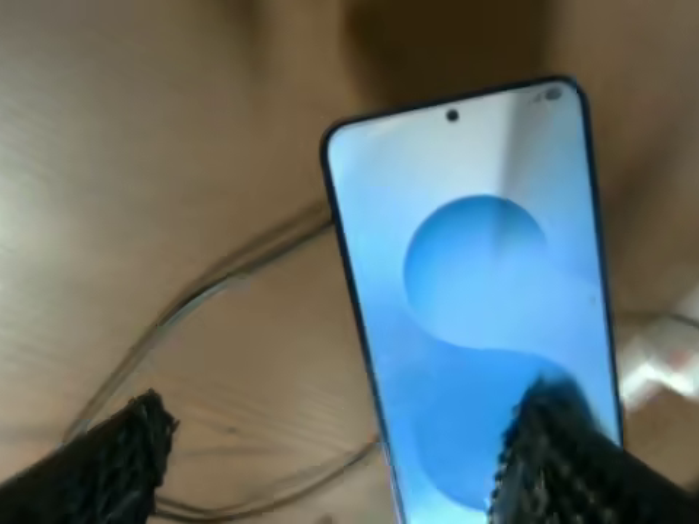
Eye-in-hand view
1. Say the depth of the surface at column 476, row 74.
0.196 m
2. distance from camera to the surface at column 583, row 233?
0.092 m
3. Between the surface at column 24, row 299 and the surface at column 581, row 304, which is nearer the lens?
the surface at column 581, row 304
